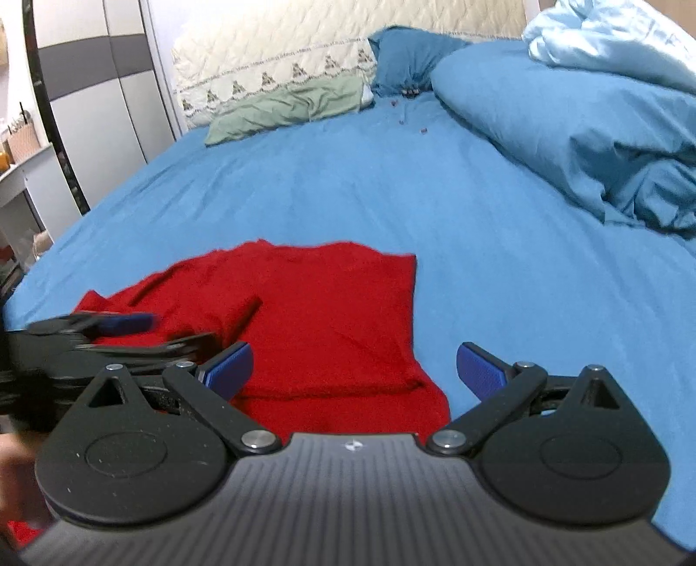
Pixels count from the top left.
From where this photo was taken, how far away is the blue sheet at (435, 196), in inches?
17.2 in.
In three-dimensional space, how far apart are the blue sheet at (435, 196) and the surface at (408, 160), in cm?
15.8 cm.
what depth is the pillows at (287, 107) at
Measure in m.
0.956 m.
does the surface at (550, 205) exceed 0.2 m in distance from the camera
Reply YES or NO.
YES.
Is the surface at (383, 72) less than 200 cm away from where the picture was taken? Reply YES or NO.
YES.
